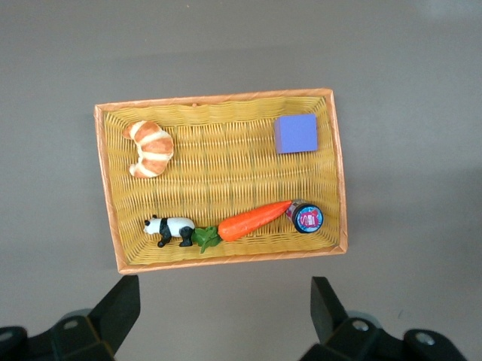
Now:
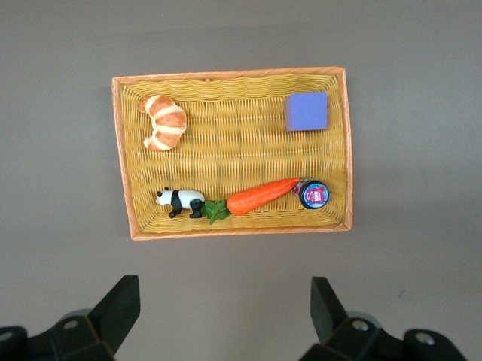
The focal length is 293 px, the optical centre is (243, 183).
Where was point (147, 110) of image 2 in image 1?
[132, 137]
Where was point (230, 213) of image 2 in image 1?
[221, 239]
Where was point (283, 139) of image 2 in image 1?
[273, 161]
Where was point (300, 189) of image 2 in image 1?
[293, 213]
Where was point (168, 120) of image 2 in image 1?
[154, 147]
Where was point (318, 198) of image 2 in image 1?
[312, 222]
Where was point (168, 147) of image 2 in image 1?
[155, 173]
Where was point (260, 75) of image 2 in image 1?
[248, 98]
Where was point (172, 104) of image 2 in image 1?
[158, 129]
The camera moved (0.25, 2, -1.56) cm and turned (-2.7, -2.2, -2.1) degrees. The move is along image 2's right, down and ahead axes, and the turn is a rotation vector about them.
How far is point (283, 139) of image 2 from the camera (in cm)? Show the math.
Same point in image 1: (273, 161)
Lens distortion: small
Corrected for the turn = (273, 161) rotated by (2.7, 2.2, 2.1) degrees = (286, 148)
Shift in y = 148 − 139 = 9 px, too small to triangulate
Depth by eye ≈ 55.5 cm
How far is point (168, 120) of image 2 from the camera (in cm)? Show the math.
Same point in image 1: (154, 147)
Lens distortion: small
Corrected for the turn = (154, 147) rotated by (2.7, 2.2, 2.1) degrees = (167, 130)
Shift in y = 130 − 120 = 10 px
Pixels from centre = 130 − 183 = -53 px
Depth = (focal length × move down − pixels from centre × move ahead) / shift = (293 × 2 − (-53) × (-1.56)) / 10 = (586 − 82.68) / 10 = 503.32 / 10 = 50.3 cm
